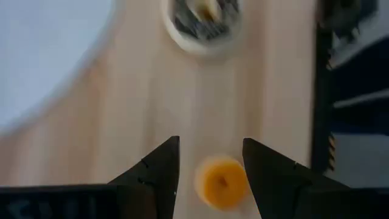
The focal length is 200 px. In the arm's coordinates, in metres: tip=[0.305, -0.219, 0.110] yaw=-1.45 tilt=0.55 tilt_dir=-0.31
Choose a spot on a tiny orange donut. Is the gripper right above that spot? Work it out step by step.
Tiny orange donut: at (222, 182)
Where the gripper would land: (182, 143)
Gap right in the picture ≈ 0.037 m
Gap up in the picture ≈ -0.039 m
Picture right, in the arm's axes = (cos(yaw), sin(yaw)) = (cos(-1.45), sin(-1.45)) = (0.121, -0.993)
Picture up, in the arm's axes = (-sin(yaw), cos(yaw)) = (0.993, 0.121)
Move = gap right * picture right + gap up * picture up = 0.037 * (0.121, -0.993) + (-0.039) * (0.993, 0.121) = (-0.034, -0.041) m
Target = tip + move = (0.305, -0.219) + (-0.034, -0.041) = (0.271, -0.260) m
Length of the move = sqrt((-0.034)^2 + (-0.041)^2) = 0.053 m
Lined up (within 0.02 m)? 0.053 >= 0.02, so no
